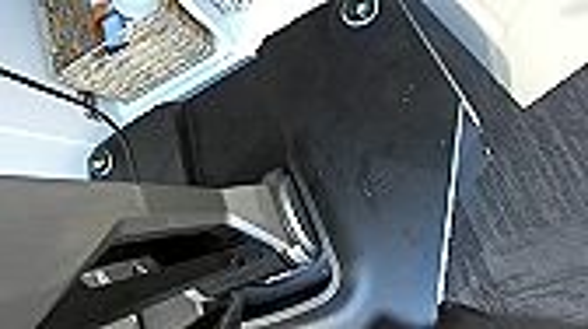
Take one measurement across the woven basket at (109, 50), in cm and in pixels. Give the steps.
True size ≈ 36.4 cm
Edge pixels: (50, 50), (211, 50)
Size in pixels = 211 - 50 = 161 px
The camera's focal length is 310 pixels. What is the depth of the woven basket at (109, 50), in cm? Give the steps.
Distance from the camera = focal length · true size / size in pixels = 310 · 36.4 / 161 = 70.1 cm
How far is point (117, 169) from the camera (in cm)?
58.7
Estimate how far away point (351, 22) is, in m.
0.46
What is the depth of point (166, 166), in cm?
54.4
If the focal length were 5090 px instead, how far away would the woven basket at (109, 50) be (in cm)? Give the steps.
Distance from the camera = focal length · true size / size in pixels = 5090 · 36.4 / 161 = 1150.8 cm
